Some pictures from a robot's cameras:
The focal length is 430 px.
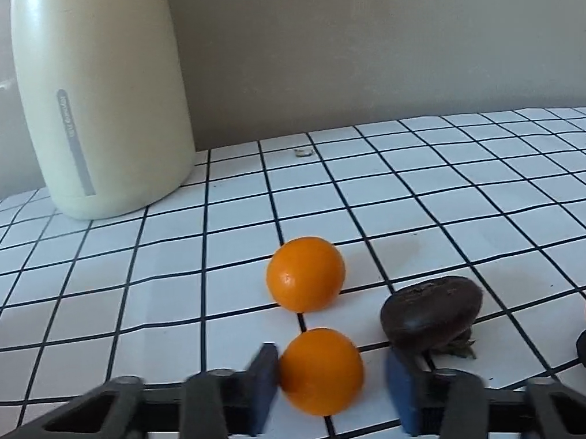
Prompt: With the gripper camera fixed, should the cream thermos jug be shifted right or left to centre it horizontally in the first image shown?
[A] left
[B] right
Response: B

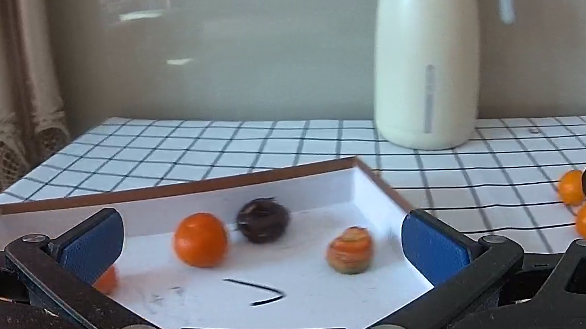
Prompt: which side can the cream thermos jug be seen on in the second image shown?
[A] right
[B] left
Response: A

